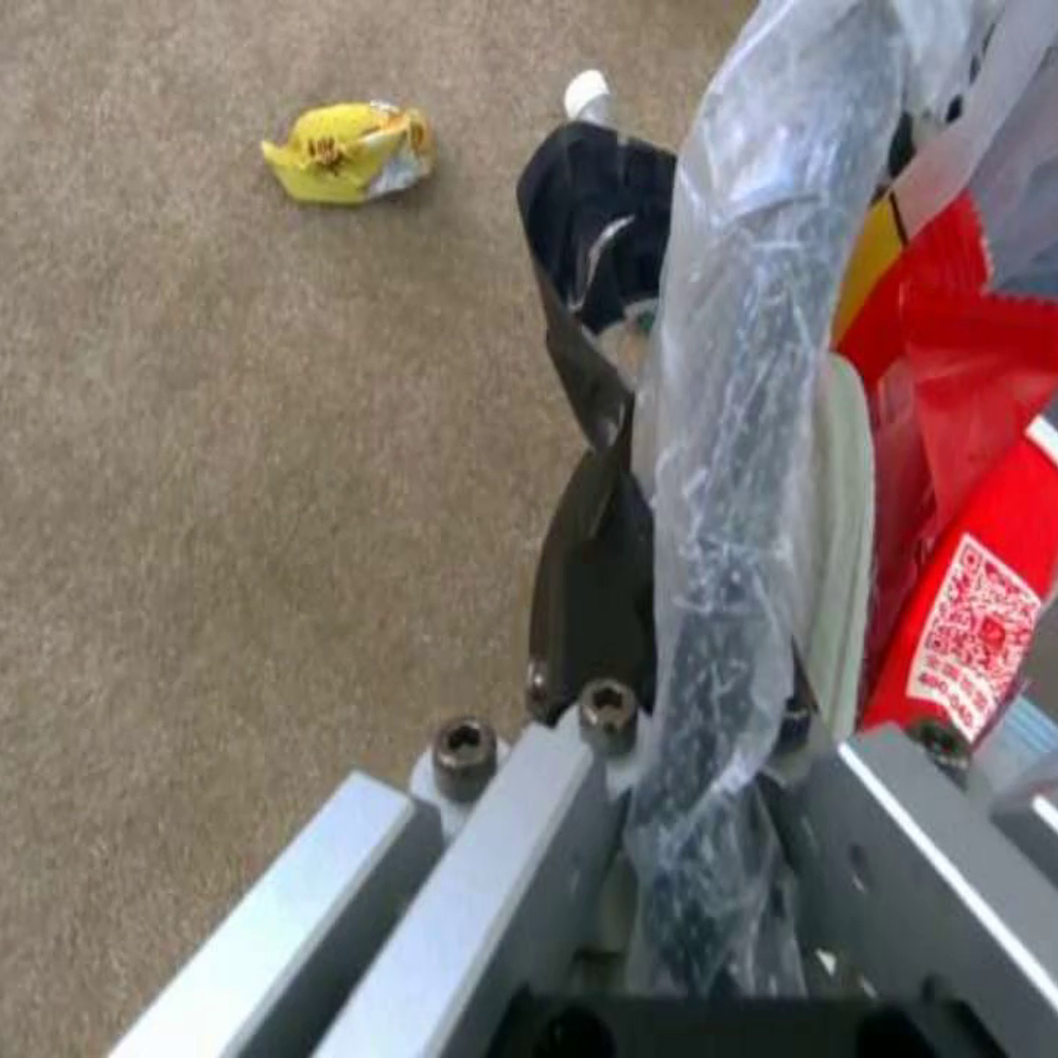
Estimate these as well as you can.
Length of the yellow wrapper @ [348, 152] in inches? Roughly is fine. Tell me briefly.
That's around 4 inches.
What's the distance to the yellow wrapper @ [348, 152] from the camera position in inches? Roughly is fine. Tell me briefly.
About 17 inches from the camera.
